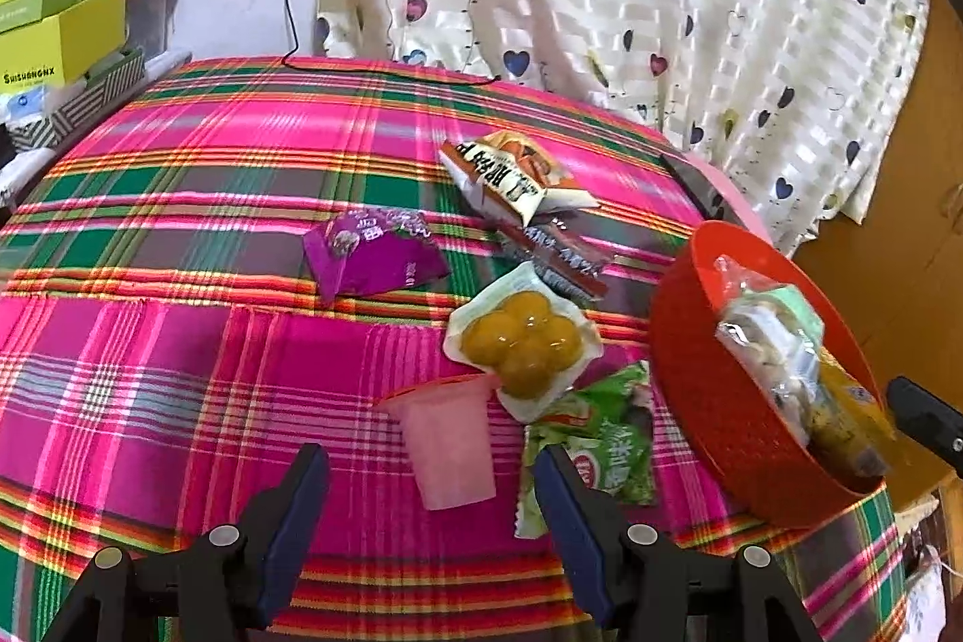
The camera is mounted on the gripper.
**The purple packet at x=374, y=257: how wide? A rough figure will do.**
43 millimetres.

**How far is the purple packet at x=374, y=257 from the orange-and-white bag at x=513, y=172? A rough figure will do.**
101 millimetres.

**Which sits further from the lens, the purple packet at x=374, y=257 or the green packet at x=608, y=448?**
The purple packet.

**Which has more distance from the camera: the orange-and-white bag at x=513, y=172 or the pink jelly cup at x=452, y=441?**
The orange-and-white bag.

